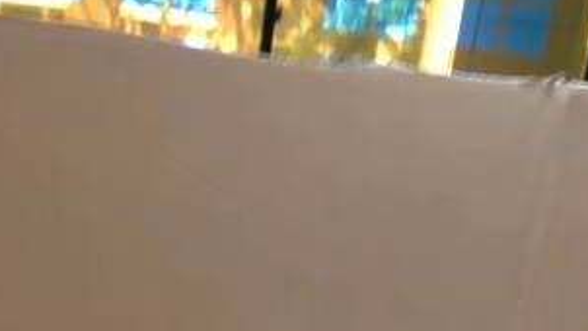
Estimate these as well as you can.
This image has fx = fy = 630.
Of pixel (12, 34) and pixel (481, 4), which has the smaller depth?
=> pixel (12, 34)
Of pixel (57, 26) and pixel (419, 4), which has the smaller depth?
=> pixel (57, 26)
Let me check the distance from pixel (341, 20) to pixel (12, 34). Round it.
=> 9 feet
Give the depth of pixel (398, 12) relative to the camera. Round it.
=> 10 feet
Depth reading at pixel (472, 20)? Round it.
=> 10 feet
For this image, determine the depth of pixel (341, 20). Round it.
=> 10 feet
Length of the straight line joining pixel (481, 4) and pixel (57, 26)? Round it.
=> 9 feet
